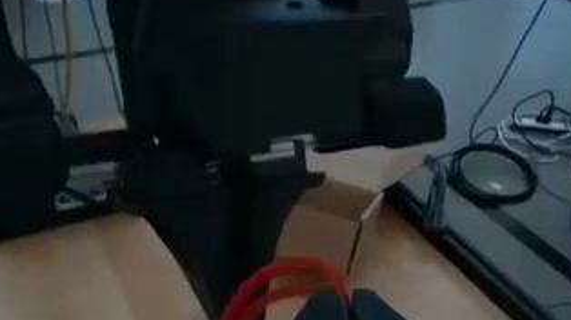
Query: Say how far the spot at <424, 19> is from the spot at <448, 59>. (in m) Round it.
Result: Straight line: 0.50 metres.
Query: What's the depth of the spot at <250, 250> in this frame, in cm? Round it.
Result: Approximately 22 centimetres.
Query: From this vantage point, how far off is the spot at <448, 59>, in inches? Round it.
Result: It's roughly 111 inches from the lens.
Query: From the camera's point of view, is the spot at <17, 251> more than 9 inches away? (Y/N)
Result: Y
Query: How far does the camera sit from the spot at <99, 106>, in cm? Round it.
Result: It's about 226 centimetres away.
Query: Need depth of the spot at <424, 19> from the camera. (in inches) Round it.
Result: 127 inches or so.
